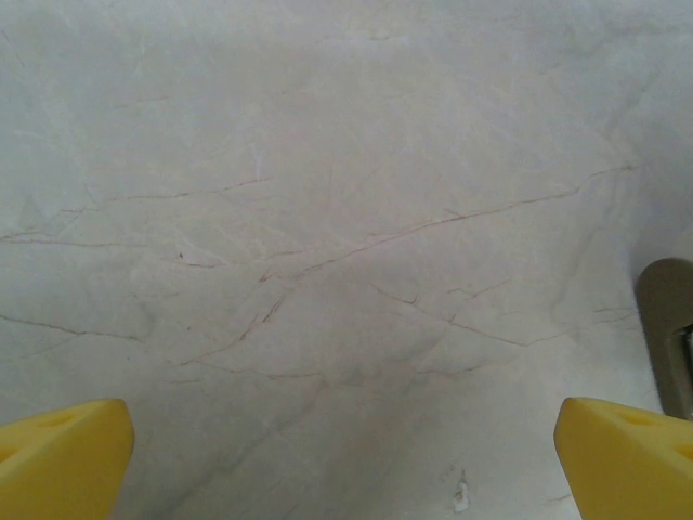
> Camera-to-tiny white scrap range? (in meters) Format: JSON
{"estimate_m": 0.128}
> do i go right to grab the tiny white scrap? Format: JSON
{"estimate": true}
